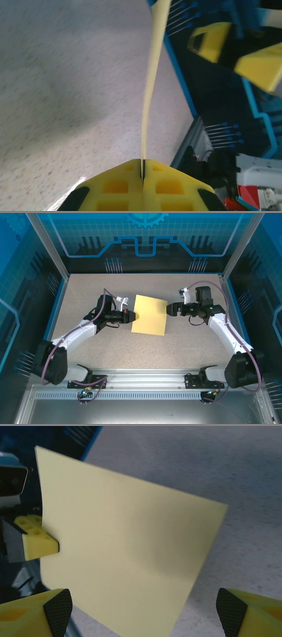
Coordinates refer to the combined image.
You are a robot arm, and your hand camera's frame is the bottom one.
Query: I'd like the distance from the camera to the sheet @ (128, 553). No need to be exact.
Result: 17 centimeters, roughly.
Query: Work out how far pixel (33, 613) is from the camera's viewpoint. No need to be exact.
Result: 6 centimeters, roughly.
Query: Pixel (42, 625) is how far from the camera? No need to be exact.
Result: Pixel (42, 625) sits about 7 centimeters away.
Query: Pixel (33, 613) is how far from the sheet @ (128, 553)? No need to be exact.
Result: Looks like 11 centimeters.
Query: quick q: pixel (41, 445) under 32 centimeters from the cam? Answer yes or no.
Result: no
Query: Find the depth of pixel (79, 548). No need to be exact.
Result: 20 centimeters.
